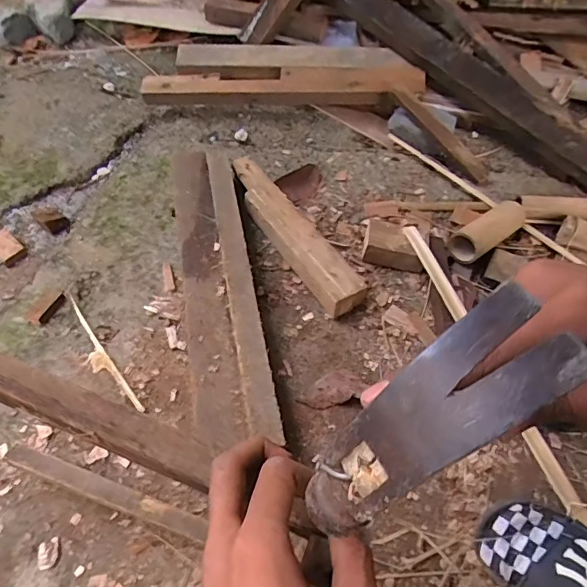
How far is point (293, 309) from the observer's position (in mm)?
720

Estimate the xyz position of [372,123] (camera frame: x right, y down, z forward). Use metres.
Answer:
(0.164, -0.353, 0.998)

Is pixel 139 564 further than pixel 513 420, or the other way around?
pixel 139 564

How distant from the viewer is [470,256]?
756 millimetres

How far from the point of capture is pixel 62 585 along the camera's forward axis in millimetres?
509

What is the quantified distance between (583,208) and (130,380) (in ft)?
2.526

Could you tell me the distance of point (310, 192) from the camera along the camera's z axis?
860mm

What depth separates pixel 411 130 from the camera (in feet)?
3.045

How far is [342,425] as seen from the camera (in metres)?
0.612

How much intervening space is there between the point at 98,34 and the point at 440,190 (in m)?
0.894

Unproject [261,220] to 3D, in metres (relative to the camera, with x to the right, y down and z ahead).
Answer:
(-0.053, -0.118, 0.783)

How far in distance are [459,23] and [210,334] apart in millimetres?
795

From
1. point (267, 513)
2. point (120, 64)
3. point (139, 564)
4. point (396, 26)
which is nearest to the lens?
point (267, 513)

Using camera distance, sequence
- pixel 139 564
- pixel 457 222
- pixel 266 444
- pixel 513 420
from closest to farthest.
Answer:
pixel 513 420 → pixel 266 444 → pixel 139 564 → pixel 457 222

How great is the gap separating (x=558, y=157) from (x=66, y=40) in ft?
3.669

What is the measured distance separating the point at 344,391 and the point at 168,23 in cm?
96.8

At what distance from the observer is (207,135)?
0.977 meters

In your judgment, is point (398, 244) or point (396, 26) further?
point (396, 26)

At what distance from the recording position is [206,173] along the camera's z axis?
81.9 centimetres

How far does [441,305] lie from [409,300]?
55 millimetres

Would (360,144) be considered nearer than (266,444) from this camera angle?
No

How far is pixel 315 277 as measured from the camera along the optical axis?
2.292 feet

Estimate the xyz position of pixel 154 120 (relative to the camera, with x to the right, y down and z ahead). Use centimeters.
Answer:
(-29.3, -36.5, 101.6)
